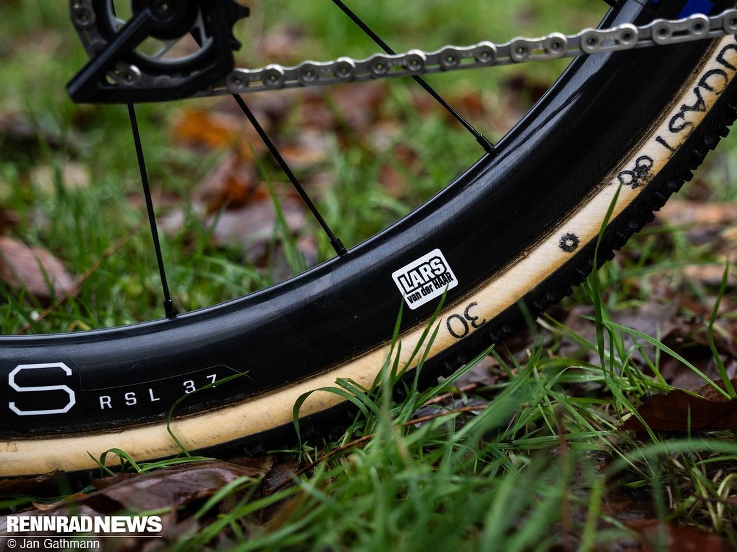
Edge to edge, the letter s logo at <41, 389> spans 2.3 cm.
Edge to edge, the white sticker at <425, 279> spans 2.0 cm.
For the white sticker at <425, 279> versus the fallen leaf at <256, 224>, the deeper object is the fallen leaf.
